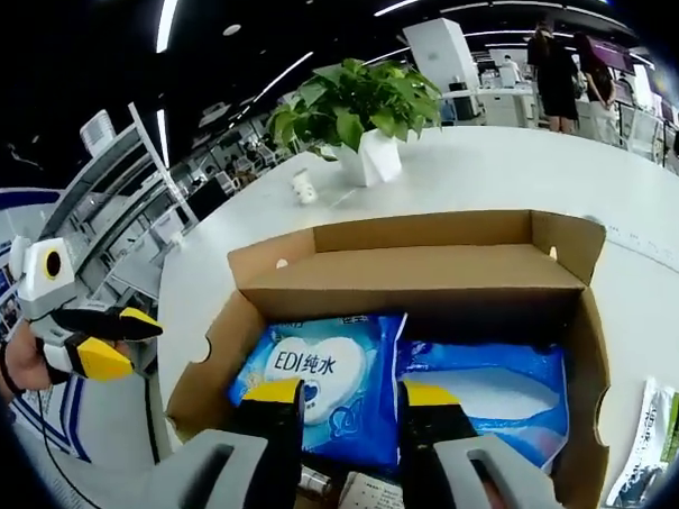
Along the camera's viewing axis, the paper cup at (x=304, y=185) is 58.7 cm out.
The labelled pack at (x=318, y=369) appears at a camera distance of 16.4 cm.
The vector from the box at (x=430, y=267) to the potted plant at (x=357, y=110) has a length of 37.1 cm.
